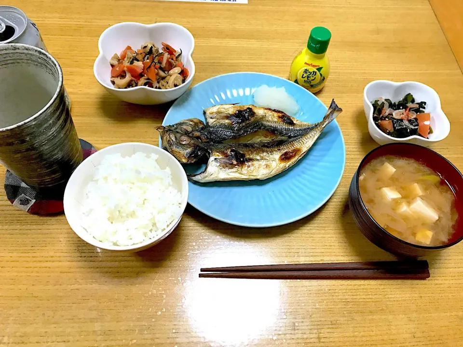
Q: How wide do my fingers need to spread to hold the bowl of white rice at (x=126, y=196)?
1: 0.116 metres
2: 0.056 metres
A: 1: 0.116 metres
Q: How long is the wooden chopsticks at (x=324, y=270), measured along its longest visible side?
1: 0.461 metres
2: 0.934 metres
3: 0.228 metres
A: 3: 0.228 metres
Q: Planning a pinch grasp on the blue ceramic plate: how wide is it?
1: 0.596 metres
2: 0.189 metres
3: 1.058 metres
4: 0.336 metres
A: 2: 0.189 metres
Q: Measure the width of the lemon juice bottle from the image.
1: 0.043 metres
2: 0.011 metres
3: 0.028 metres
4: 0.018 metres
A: 1: 0.043 metres
